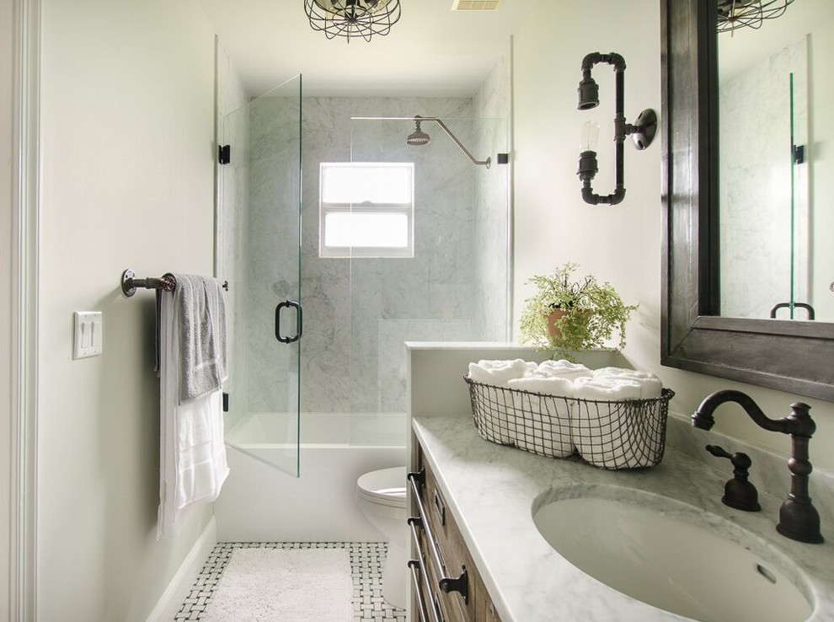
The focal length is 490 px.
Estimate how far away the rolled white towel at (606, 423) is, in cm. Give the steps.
Edges: (606, 377), (606, 468)
True size ~ 17.5 cm
Size in the image = 468 - 377 = 91 px
Depth = focal length * true size / size in the image = 490 * 17.5 / 91 = 94.2 cm
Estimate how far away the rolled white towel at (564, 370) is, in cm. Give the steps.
Edges: (537, 365), (592, 374)
True size ~ 12.8 cm
Size in the image = sqrt((592 - 537)**2 + (374 - 365)**2) = 56 px
Depth = focal length * true size / size in the image = 490 * 12.8 / 56 = 112.0 cm
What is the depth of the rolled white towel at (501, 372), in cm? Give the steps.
Edges: (467, 369), (536, 367)
True size ~ 15.7 cm
Size in the image = sqrt((536 - 467)**2 + (369 - 367)**2) = 69 px
Depth = focal length * true size / size in the image = 490 * 15.7 / 69 = 111.5 cm
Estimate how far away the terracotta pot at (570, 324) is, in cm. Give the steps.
Edges: (545, 323), (588, 323)
True size ~ 11.5 cm
Size in the image = 588 - 545 = 43 px
Depth = focal length * true size / size in the image = 490 * 11.5 / 43 = 131.0 cm
